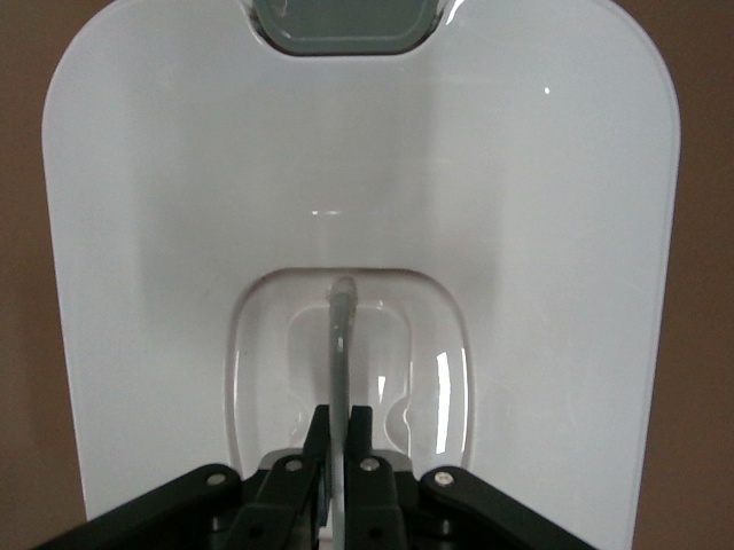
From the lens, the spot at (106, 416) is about 0.183 metres away.
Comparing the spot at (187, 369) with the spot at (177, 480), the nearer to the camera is the spot at (177, 480).
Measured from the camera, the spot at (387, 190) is 0.161 metres away.
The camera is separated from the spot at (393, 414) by 0.179 metres.
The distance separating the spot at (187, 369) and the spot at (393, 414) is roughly 0.085 metres.
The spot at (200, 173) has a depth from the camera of 0.165 metres.
